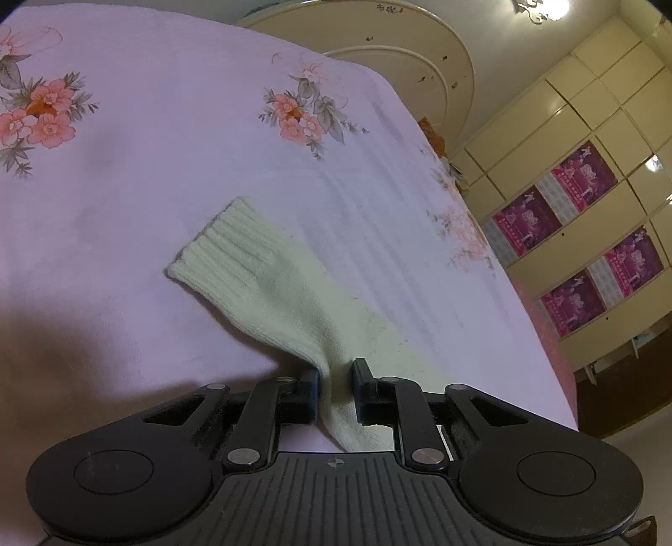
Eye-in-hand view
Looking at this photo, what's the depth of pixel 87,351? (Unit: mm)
About 83 millimetres
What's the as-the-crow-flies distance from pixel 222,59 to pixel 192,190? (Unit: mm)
About 158 millimetres
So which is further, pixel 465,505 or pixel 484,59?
Pixel 484,59
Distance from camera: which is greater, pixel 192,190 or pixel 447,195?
Pixel 447,195
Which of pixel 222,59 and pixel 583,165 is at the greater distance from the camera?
Pixel 583,165
